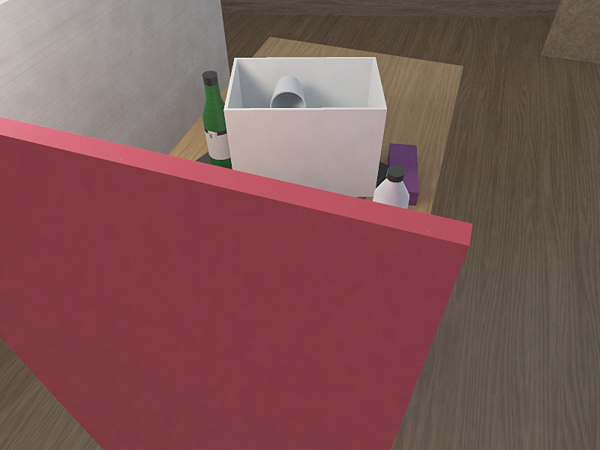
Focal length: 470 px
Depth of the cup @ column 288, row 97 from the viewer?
around 101.8 centimetres
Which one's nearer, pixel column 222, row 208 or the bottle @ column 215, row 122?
pixel column 222, row 208
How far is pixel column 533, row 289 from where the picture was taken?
around 197.7 centimetres
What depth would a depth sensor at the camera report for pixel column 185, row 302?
around 47.5 centimetres
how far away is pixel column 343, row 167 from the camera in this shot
around 96.3 centimetres
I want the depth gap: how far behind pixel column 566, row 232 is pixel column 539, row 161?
around 35.9 centimetres
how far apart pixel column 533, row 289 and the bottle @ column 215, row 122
around 160.2 centimetres
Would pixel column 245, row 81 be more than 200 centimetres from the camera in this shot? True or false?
false
